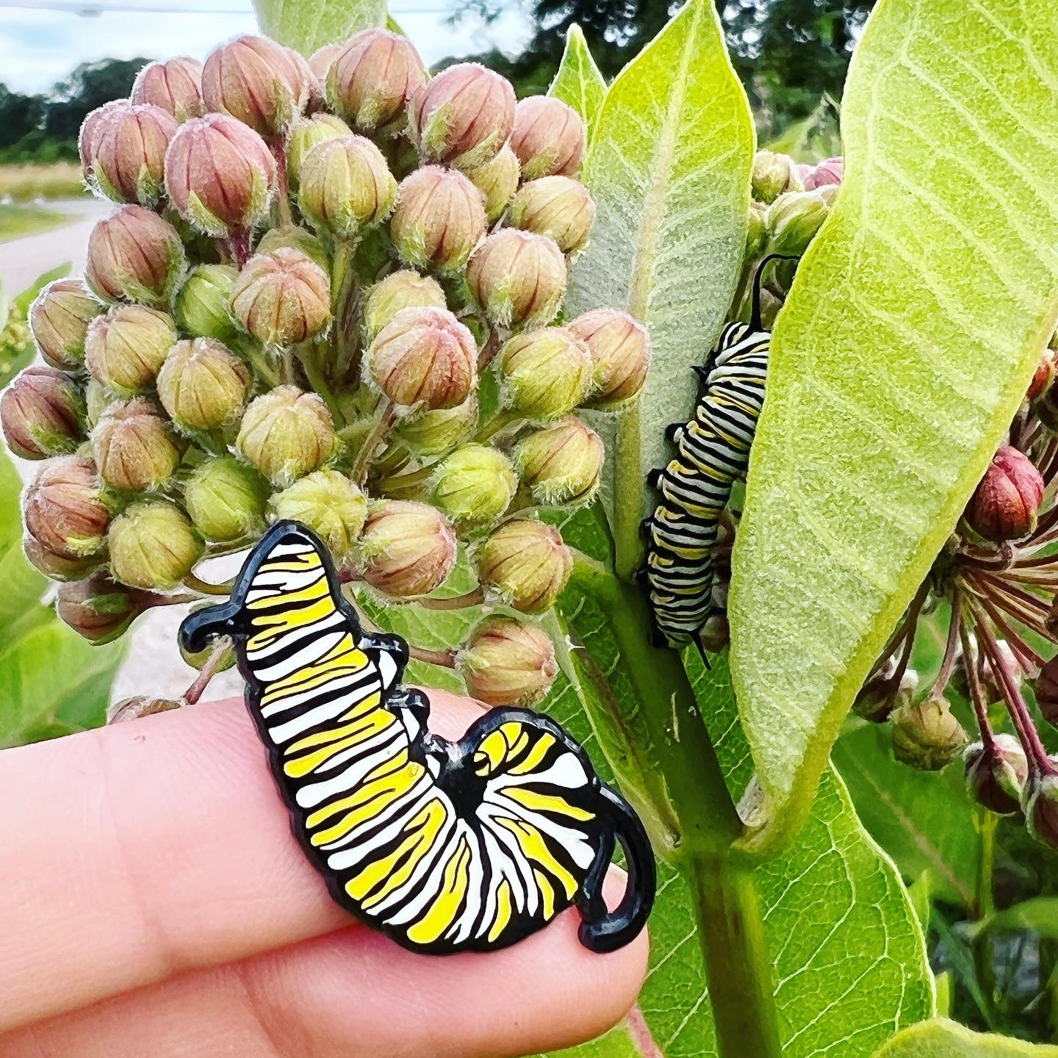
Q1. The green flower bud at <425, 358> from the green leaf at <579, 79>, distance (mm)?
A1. 49 millimetres

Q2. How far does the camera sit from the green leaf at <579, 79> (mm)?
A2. 151 millimetres

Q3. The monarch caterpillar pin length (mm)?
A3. 37 millimetres

